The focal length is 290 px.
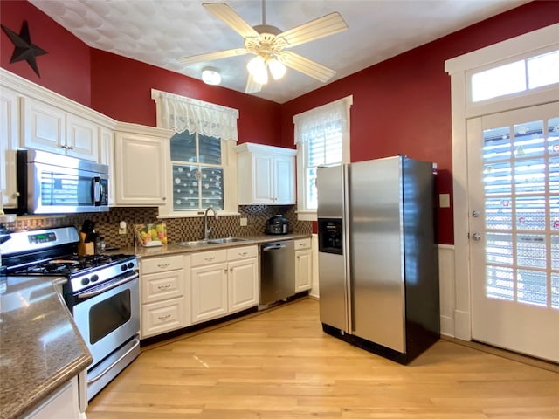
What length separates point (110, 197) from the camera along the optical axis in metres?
2.70

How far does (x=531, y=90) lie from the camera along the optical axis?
7.63 feet

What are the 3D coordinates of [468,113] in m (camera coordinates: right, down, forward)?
(1.70, -0.86, 2.63)

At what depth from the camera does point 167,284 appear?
108 inches

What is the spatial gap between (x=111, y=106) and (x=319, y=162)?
2.57m

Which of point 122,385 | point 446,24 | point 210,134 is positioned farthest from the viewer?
point 210,134

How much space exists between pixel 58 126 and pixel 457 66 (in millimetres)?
3406

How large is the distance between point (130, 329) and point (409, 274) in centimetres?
232

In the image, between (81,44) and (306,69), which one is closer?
(306,69)

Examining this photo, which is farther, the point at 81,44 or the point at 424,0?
the point at 81,44

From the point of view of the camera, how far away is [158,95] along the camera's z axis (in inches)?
131

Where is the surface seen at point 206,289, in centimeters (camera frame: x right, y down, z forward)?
(-75, 82, 302)

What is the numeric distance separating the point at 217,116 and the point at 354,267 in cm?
258

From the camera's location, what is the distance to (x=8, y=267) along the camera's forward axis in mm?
1955

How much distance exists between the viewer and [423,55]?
2949 mm

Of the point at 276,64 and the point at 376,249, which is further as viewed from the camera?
the point at 376,249

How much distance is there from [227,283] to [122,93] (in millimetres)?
2310

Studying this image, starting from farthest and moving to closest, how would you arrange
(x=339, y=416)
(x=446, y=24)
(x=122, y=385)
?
(x=446, y=24), (x=122, y=385), (x=339, y=416)

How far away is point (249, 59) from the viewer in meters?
3.15

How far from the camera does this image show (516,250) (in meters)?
2.41

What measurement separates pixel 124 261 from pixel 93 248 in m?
0.54

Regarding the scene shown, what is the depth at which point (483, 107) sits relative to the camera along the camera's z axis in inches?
100

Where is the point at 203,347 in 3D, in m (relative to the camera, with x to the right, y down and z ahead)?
(-0.70, 1.26, 2.67)
